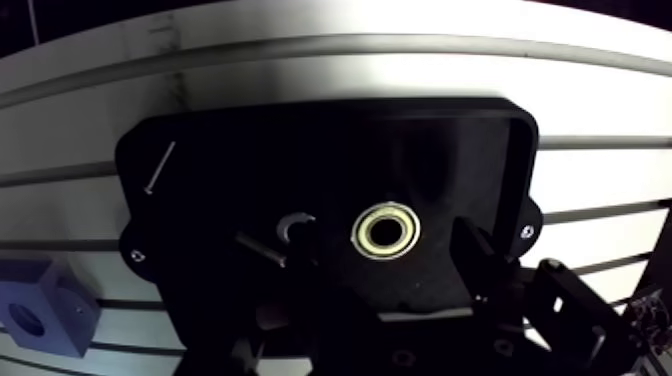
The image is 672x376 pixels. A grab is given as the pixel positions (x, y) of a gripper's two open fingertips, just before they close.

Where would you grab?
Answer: [[261, 144], [280, 81]]

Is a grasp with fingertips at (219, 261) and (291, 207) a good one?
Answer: Yes

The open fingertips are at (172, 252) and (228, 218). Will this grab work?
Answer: No

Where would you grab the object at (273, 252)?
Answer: [[238, 258], [286, 226]]

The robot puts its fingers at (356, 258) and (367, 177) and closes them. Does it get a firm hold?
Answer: Yes

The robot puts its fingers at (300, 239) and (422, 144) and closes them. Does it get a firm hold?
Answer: No

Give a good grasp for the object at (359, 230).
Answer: [[331, 236], [434, 205]]

